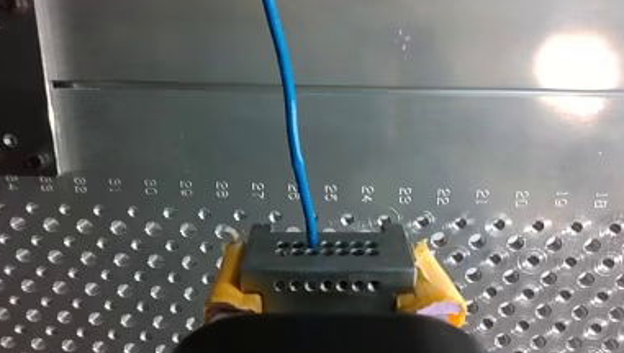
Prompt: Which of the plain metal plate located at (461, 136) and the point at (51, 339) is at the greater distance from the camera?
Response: point at (51, 339)

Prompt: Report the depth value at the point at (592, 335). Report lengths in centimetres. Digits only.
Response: 27.3

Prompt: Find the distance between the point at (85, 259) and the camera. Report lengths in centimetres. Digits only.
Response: 29.1

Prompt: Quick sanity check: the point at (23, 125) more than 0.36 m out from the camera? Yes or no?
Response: No.

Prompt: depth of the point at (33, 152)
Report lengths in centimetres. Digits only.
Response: 27.0

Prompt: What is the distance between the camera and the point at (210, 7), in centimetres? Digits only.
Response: 24.7

